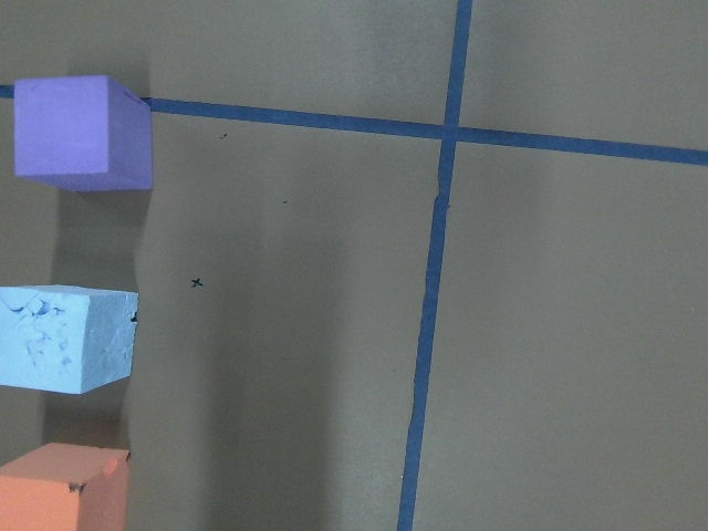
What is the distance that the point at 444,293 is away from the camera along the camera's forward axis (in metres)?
0.355

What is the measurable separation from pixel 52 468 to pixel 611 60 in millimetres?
458

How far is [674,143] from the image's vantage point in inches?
13.74

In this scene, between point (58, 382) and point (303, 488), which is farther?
point (303, 488)

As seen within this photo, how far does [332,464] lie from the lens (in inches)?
14.05

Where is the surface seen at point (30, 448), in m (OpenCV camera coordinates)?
(-0.235, 0.134, 0.368)

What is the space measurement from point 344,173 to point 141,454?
0.247 meters

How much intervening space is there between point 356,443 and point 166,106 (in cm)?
27.4

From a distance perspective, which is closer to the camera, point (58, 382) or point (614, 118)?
point (58, 382)

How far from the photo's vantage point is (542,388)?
0.351 meters

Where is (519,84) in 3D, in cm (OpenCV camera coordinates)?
(11.4, -12.4, 35.5)

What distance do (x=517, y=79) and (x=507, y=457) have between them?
26.1 centimetres

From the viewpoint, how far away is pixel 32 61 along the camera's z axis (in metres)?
0.372

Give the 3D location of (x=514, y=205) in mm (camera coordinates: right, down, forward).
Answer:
(110, -41, 354)

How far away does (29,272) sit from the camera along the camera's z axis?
37.0cm

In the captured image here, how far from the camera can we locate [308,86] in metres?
0.362

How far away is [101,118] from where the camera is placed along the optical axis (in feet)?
1.009

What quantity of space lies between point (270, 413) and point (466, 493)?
0.146 metres

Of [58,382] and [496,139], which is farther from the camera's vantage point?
[496,139]

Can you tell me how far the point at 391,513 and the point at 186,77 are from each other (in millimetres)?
339

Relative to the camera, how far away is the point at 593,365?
1.147ft
